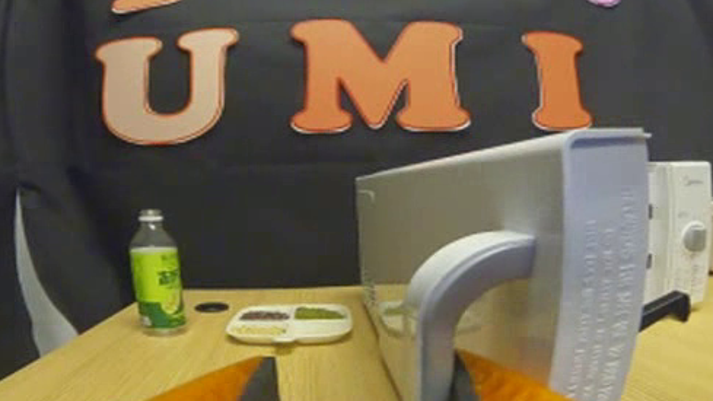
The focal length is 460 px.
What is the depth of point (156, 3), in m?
1.011
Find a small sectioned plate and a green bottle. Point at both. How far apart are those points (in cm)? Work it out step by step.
Small sectioned plate: pixel (312, 321), depth ~ 61.5 cm
Green bottle: pixel (156, 251), depth ~ 55.7 cm
Offset in the image plane ~ 22.9 cm
Depth offset = 61.5 - 55.7 = 5.8 cm
Distance = sqrt(offset in the image plane**2 + depth offset**2) = sqrt(22.9**2 + 5.8**2) = 23.6 cm
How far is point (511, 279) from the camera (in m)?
0.138
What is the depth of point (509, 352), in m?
0.149
